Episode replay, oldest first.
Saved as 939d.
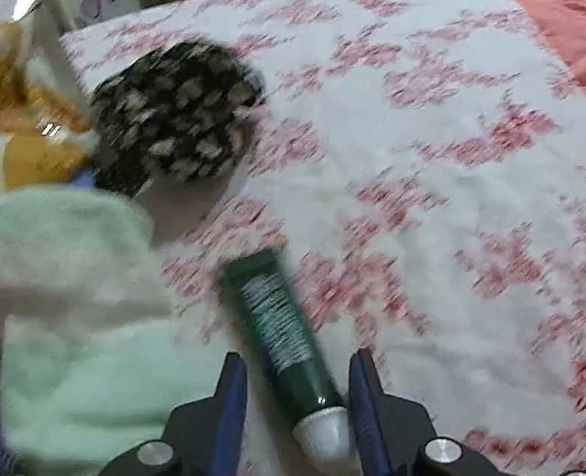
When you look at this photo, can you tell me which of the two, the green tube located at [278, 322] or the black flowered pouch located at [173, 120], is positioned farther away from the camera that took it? The black flowered pouch
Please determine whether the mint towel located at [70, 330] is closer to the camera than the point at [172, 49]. Yes
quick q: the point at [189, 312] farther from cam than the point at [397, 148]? No
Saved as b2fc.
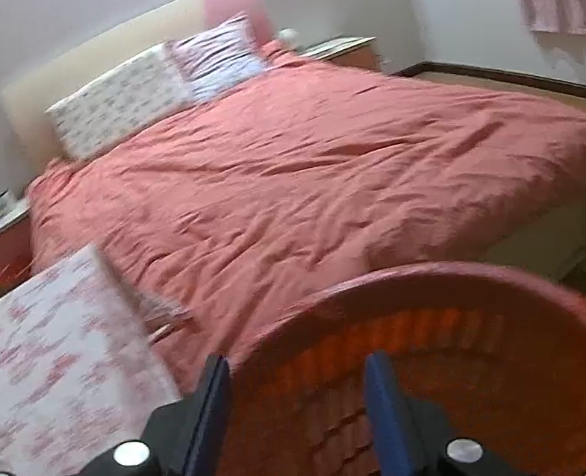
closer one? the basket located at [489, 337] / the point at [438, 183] The basket located at [489, 337]
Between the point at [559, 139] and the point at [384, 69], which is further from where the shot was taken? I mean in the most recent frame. The point at [384, 69]
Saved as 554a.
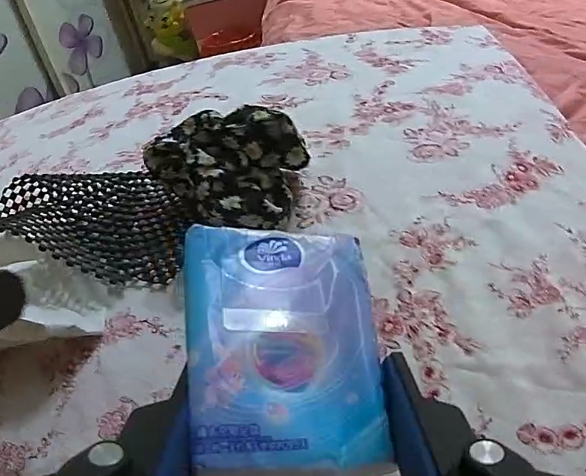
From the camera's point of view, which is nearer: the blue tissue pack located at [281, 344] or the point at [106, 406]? The blue tissue pack located at [281, 344]
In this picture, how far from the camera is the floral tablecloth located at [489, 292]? 0.171 meters
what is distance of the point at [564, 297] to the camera 0.161 meters
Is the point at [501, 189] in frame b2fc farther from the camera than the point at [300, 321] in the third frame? Yes
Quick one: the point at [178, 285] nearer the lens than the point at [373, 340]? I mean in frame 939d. No
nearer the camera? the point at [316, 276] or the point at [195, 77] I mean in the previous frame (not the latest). The point at [316, 276]
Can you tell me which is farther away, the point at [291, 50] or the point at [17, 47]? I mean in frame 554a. The point at [17, 47]
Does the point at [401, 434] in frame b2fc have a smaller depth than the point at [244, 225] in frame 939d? Yes
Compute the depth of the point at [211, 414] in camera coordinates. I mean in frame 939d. 0.092 meters
